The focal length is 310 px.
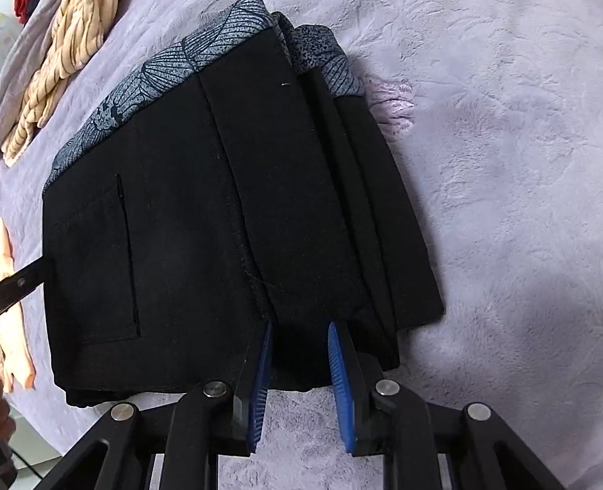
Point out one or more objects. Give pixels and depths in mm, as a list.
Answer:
- bed [530, 162]: 114 mm
- black pants [186, 232]: 153 mm

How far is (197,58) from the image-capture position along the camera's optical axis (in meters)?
0.144

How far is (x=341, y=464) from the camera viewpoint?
0.128m

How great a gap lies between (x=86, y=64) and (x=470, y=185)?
518 millimetres

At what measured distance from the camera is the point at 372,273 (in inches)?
4.89

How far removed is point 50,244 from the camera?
21.2 cm

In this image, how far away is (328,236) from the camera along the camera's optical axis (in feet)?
0.414

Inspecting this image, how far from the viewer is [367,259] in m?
0.125

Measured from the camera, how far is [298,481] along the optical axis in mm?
136

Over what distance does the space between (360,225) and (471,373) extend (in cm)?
8.4

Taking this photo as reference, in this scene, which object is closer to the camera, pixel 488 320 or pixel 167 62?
pixel 488 320

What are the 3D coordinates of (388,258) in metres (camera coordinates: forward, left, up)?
(0.127, -0.037, -0.006)

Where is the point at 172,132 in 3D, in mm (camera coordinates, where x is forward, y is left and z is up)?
(155, 73, 64)

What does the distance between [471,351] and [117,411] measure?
0.135 meters

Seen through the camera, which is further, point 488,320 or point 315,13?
point 315,13

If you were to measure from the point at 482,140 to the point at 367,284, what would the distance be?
0.092 meters

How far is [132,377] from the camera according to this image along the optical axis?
0.163 meters

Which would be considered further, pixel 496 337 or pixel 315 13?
pixel 315 13
